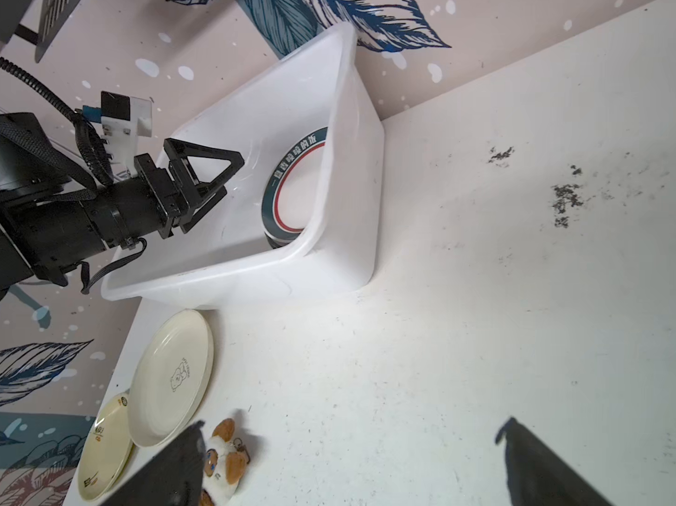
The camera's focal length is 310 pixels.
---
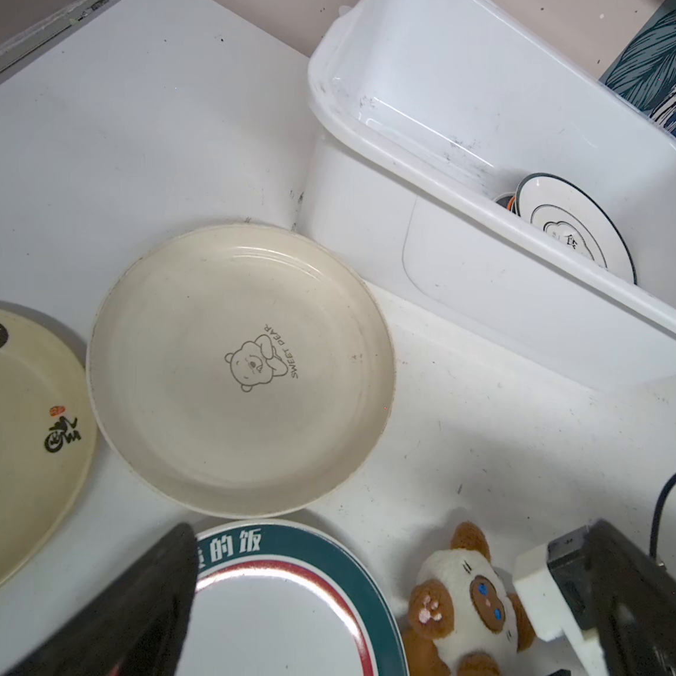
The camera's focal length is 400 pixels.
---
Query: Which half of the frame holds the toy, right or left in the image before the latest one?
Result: Left
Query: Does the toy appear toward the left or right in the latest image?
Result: Right
